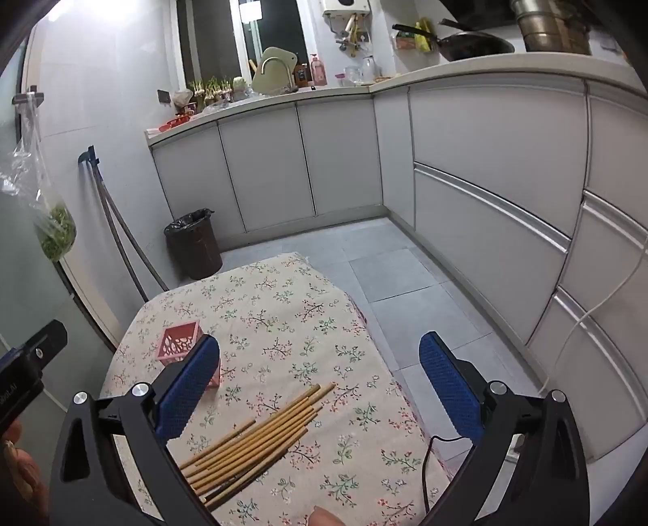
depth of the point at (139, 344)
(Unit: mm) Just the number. 473
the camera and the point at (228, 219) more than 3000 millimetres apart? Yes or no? no
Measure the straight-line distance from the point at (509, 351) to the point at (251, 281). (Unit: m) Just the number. 0.783
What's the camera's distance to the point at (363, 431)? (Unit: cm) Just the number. 28.2
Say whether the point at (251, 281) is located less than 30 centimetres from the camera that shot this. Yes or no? no
